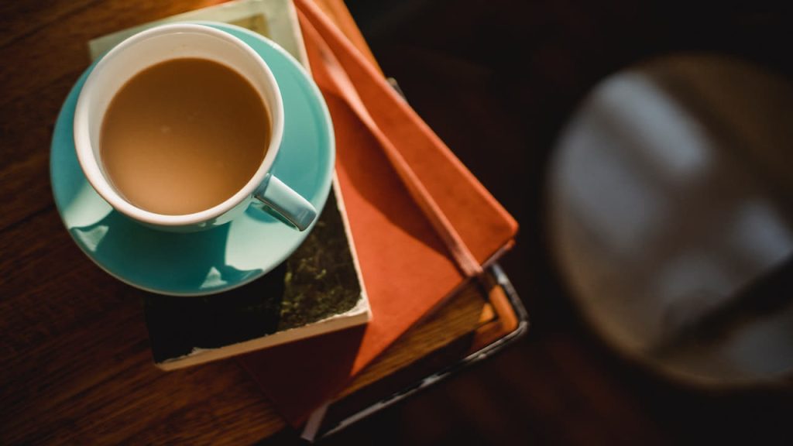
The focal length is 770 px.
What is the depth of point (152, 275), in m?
0.371
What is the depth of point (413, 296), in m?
0.429
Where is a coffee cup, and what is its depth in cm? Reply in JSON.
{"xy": [159, 55], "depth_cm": 37.3}
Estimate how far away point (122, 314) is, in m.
0.421
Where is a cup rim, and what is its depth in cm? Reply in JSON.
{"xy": [94, 162], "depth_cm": 34.1}
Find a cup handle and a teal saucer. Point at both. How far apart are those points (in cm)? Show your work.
Cup handle: pixel (285, 203), depth ~ 34.4 cm
Teal saucer: pixel (219, 243), depth ~ 37.8 cm
Offset across the image ~ 4.1 cm
Depth offset = 37.8 - 34.4 = 3.4 cm
Distance = sqrt(offset across the image**2 + depth offset**2) = sqrt(4.1**2 + 3.4**2) = 5.3 cm
